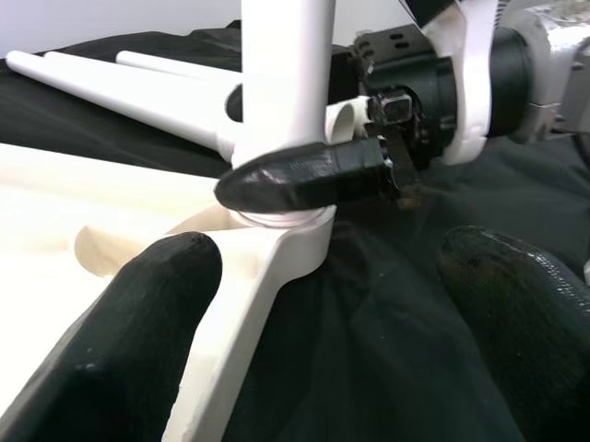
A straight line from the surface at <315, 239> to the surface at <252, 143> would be 0.053 metres long.
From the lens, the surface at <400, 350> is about 0.171 metres away.
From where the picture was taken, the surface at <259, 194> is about 0.147 metres away.
